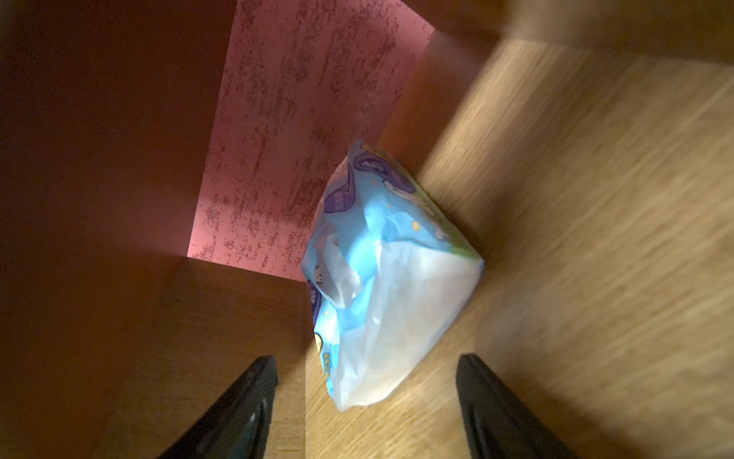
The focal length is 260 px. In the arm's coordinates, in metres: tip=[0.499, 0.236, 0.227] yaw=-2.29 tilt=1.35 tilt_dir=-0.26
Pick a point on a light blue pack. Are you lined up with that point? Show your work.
Light blue pack: pixel (382, 269)
Spot straight below the gripper: (451, 379)
Gap right in the image ≈ 0.018 m (measured parallel to the ground, though from here the point appears left of the landing spot)
Gap up in the image ≈ 0.031 m
Image right, in the arm's axes = (cos(yaw), sin(yaw)) = (cos(-2.29), sin(-2.29)) = (-0.659, -0.752)
Image up, in the arm's axes = (-sin(yaw), cos(yaw)) = (0.752, -0.659)
Move = gap right × image right + gap up × image up = 0.018 × (-0.659, -0.752) + 0.031 × (0.752, -0.659) = (0.011, -0.034) m
Goal = tip + move = (0.499, 0.236) + (0.011, -0.034) = (0.510, 0.202) m
Length of the move = √(0.011² + (-0.034)²) = 0.036 m
Lined up (within 0.02 m)? 0.036 ≥ 0.02, so no
